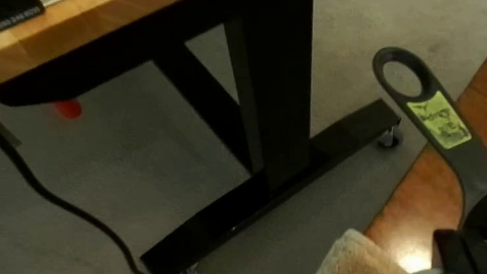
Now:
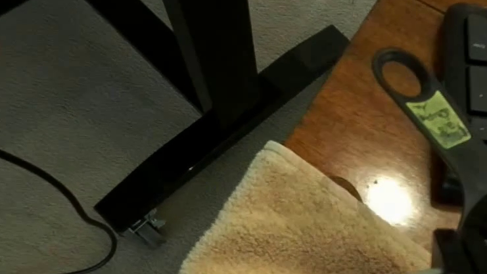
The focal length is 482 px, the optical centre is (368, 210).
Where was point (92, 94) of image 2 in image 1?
[150, 148]
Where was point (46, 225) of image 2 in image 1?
[91, 271]
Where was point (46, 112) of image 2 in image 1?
[106, 163]
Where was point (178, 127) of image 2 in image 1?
[226, 184]
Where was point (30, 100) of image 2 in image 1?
[92, 151]
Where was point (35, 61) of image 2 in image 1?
[101, 115]
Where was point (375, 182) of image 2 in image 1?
out of view
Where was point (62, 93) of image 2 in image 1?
[122, 146]
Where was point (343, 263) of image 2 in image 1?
out of view
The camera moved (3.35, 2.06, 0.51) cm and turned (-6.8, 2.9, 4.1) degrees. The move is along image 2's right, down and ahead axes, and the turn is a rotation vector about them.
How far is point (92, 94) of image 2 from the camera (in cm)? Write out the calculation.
In image 1: (150, 148)
Lens distortion: small
With the camera's turn undone = (150, 148) rotated by (6.8, -2.9, -4.1) degrees = (109, 104)
Shift in x = 109 - 92 = 17 px
Pixels from centre = 109 - 368 = -259 px
Depth = (focal length * move right - pixels from centre * move ahead) / shift = (482 * 3.35 - (-259) * 0.51) / 17 = (1614.7 - (-132.09)) / 17 = 1746.79 / 17 = 102.8 cm
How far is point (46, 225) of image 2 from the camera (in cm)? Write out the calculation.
In image 1: (91, 271)
Lens distortion: small
With the camera's turn undone = (91, 271) rotated by (6.8, -2.9, -4.1) degrees = (64, 235)
Shift in x = 64 - 46 = 18 px
Pixels from centre = 64 - 368 = -304 px
Depth = (focal length * move right - pixels from centre * move ahead) / shift = (482 * 3.35 - (-304) * 0.51) / 18 = (1614.7 - (-155.04)) / 18 = 1769.74 / 18 = 98.3 cm
